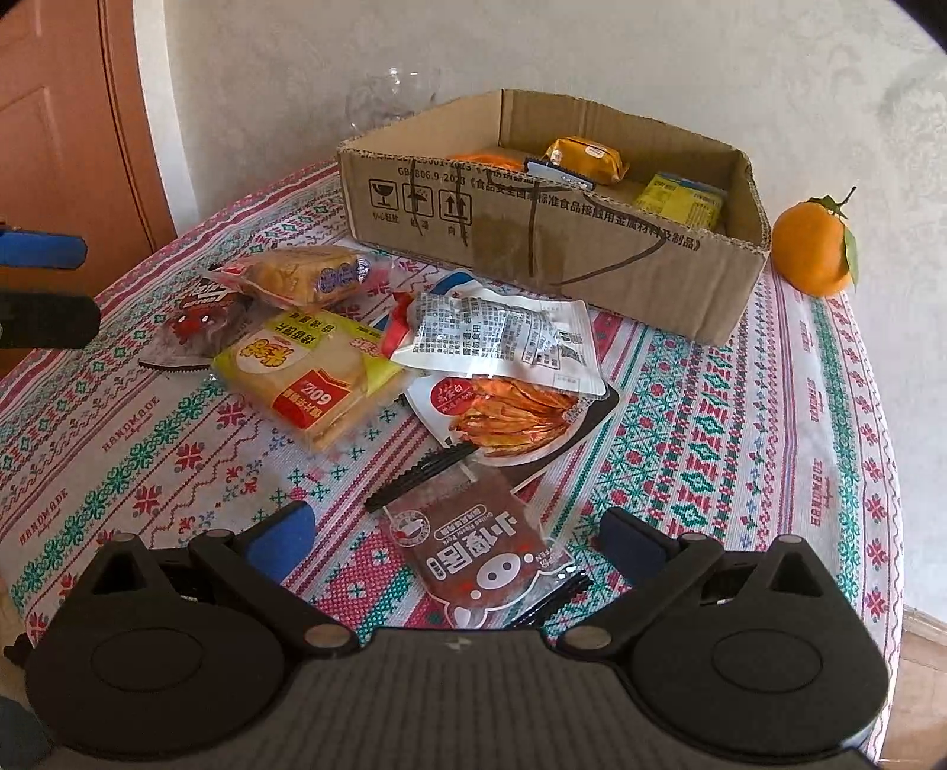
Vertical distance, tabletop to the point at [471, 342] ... 27 millimetres
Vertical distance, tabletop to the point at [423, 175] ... 61 millimetres
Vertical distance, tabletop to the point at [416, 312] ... 34 millimetres
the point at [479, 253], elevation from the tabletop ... 18 millimetres
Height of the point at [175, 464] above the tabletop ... 0 millimetres
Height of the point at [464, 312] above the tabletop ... 33 millimetres
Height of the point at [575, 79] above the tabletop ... 100 millimetres
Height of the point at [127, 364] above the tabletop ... 0 millimetres
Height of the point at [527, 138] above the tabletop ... 27 millimetres
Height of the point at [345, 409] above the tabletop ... 25 millimetres
